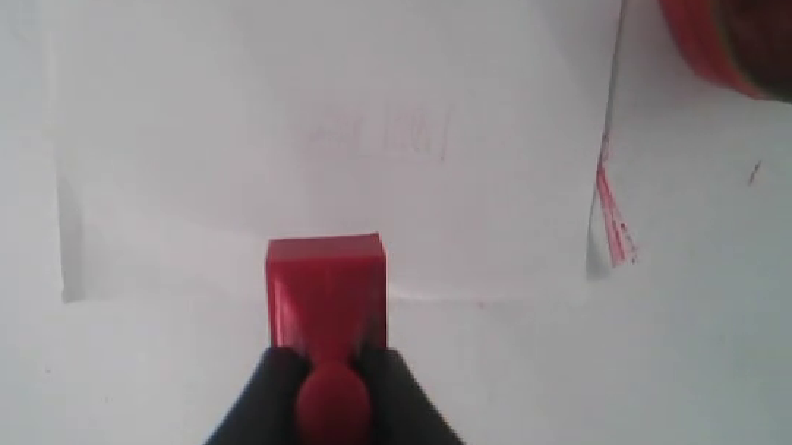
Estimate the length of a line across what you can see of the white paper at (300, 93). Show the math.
True size: about 14.2 cm
Opposite edges: (53, 93), (606, 93)
Size in pixels = 606 - 53 = 553 px
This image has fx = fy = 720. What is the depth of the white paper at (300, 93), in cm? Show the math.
Distance = focal length * true size / size in pixels = 720 * 14.2 / 553 = 18.5 cm
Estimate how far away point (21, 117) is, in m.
0.177
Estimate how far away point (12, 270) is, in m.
0.186
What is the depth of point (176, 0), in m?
0.175
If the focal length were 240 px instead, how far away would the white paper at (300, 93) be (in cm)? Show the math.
Distance = focal length * true size / size in pixels = 240 * 14.2 / 553 = 6.2 cm
